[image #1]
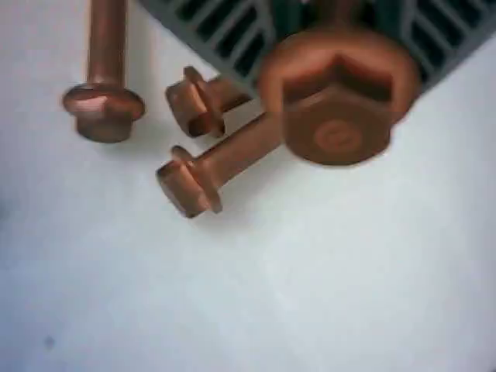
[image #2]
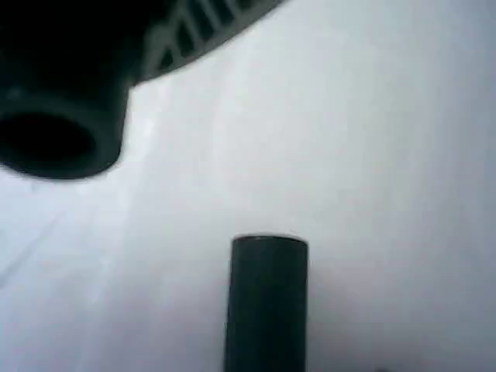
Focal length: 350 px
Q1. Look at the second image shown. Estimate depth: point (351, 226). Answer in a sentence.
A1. The camera is separated from point (351, 226) by 22.0 centimeters.

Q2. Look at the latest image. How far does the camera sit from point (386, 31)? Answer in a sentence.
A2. Point (386, 31) has a depth from the camera of 19.7 centimeters.

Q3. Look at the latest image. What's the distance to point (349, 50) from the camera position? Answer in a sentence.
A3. Looking through the camera, point (349, 50) is about 19.8 centimeters away.

